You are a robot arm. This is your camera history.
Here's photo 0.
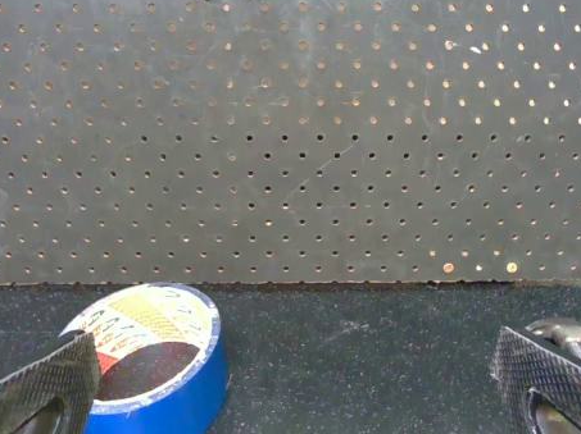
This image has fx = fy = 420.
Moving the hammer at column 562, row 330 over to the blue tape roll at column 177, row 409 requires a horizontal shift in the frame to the left.
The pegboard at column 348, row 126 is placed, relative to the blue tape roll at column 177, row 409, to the right in this shot.
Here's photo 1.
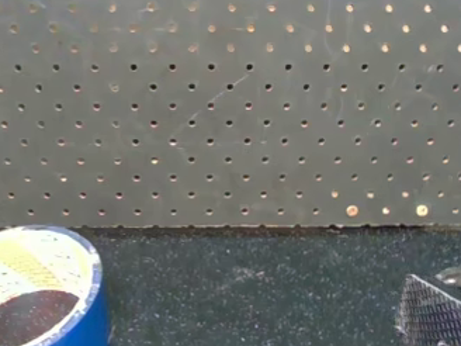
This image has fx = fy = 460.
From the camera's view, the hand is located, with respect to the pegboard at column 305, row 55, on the left.
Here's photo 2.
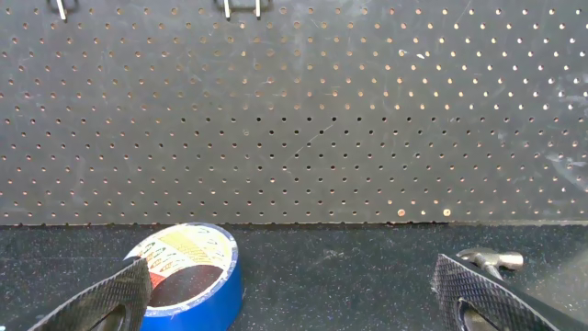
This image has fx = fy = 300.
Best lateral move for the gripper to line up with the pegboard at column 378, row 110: right.
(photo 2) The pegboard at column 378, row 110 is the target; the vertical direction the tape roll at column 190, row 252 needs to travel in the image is up.
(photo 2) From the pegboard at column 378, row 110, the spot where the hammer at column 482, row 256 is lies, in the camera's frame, 9 centimetres to the right, 14 centimetres down and 2 centimetres back.
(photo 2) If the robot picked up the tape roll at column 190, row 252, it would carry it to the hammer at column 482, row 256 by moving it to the right in the frame.
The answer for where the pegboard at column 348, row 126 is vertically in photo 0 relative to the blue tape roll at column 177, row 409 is up.
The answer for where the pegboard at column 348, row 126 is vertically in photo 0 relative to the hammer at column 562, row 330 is up.
